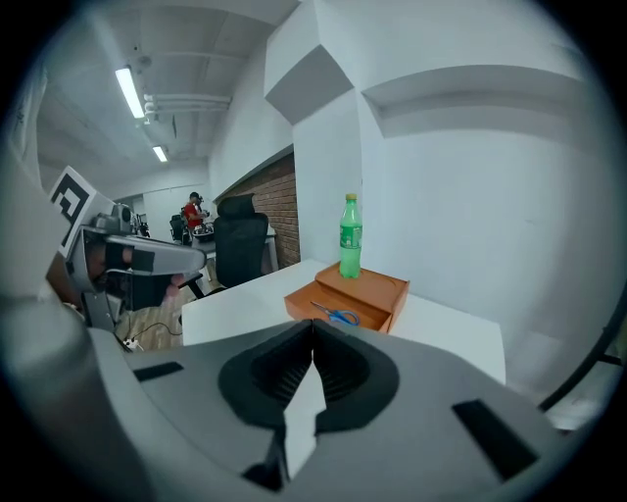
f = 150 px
Depth reading at the spot at pixel <245, 273>?
Answer: Approximately 0.955 m
Depth reading at the spot at pixel <187, 153>?
Answer: Approximately 2.996 m
Depth reading at the spot at pixel <409, 152>?
Answer: Approximately 0.450 m
Depth reading at the spot at pixel <202, 199>?
Answer: Approximately 3.801 m
Depth reading at the spot at pixel <182, 257>?
Answer: Approximately 0.123 m
